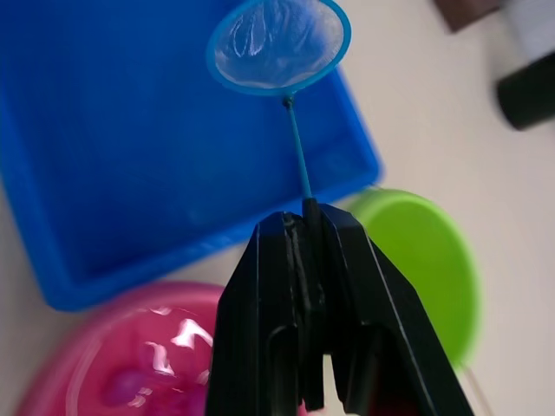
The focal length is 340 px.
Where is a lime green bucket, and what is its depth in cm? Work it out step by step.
Position in the image: (428, 236)
Edge pixels: (384, 189), (476, 329)
Span in pixels = √((476 - 384)² + (329 - 189)²) = 168 px
Physical span ≈ 9.5 cm
Depth = focal length · physical span / span in pixels = 340 · 9.5 / 168 = 19.2 cm
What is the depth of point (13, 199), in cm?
14.3
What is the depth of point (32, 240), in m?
0.142
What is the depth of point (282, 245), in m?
0.070
